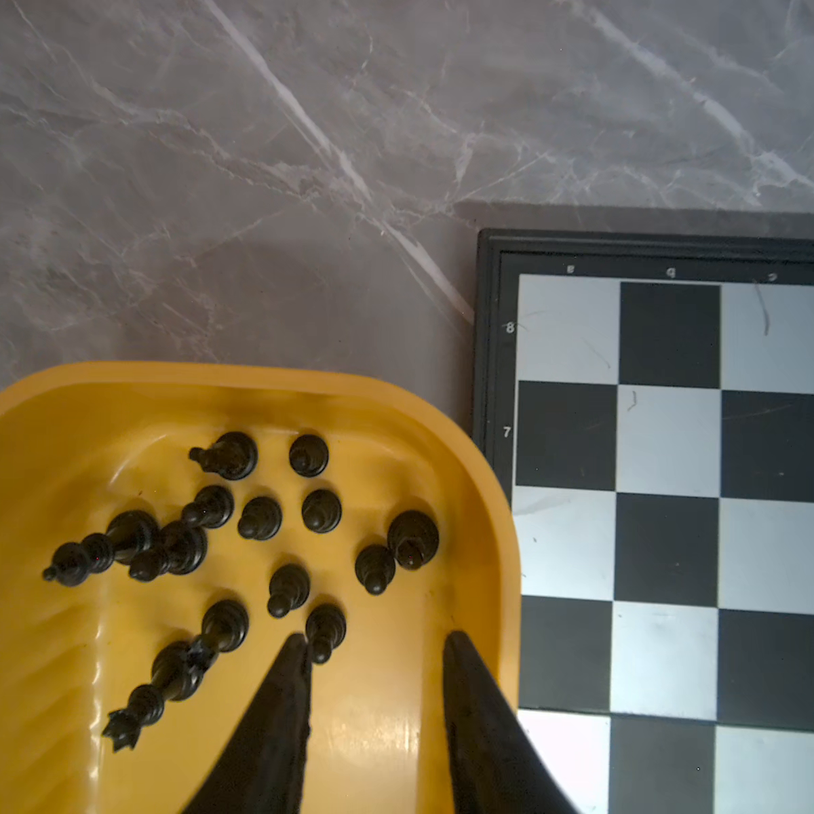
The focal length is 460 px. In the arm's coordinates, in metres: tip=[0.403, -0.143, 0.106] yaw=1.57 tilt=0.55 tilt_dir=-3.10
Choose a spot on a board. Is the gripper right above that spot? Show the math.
Board: at (770, 494)
Spot straight below the gripper: (380, 561)
Error right in the picture ≈ 0.138 m
Error up in the picture ≈ 0.024 m
Picture right, in the arm's axes = (cos(yaw), sin(yaw)) = (cos(1.57), sin(1.57)) = (0.001, 1.000)
Picture up, in the arm's axes = (-sin(yaw), cos(yaw)) = (-1.000, 0.001)
Move = error right × picture right + error up × picture up = 0.138 × (0.001, 1.000) + 0.024 × (-1.000, 0.001) = (-0.024, 0.138) m
Target = tip + move = (0.403, -0.143) + (-0.024, 0.138) = (0.379, -0.005) m
Length of the move = √((-0.024)² + 0.138²) = 0.140 m
Lined up (within 0.02 m)? 0.140 ≥ 0.02, so no
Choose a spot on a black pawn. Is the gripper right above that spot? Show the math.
Black pawn: at (324, 629)
Spot straight below the gripper: (380, 561)
Error right in the picture ≈ -0.021 m
Error up in the picture ≈ -0.023 m
Picture right, in the arm's axes = (cos(yaw), sin(yaw)) = (cos(1.57), sin(1.57)) = (0.001, 1.000)
Picture up, in the arm's axes = (-sin(yaw), cos(yaw)) = (-1.000, 0.001)
Move = error right × picture right + error up × picture up = -0.021 × (0.001, 1.000) + (-0.023) × (-1.000, 0.001) = (0.023, -0.021) m
Target = tip + move = (0.403, -0.143) + (0.023, -0.021) = (0.426, -0.164) m
Length of the move = √(0.023² + (-0.021)²) = 0.031 m
Lined up (within 0.02 m)? 0.031 ≥ 0.02, so no
